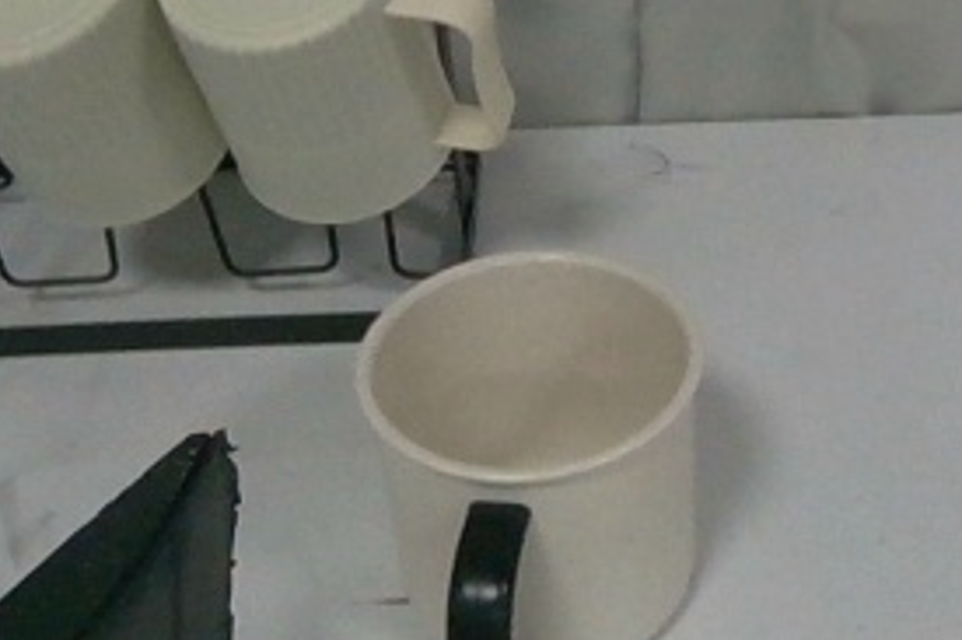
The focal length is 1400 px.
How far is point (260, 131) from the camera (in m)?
0.444
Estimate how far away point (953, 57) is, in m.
0.620
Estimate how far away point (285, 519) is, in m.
0.443
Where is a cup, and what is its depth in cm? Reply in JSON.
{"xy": [529, 375], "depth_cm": 44.0}
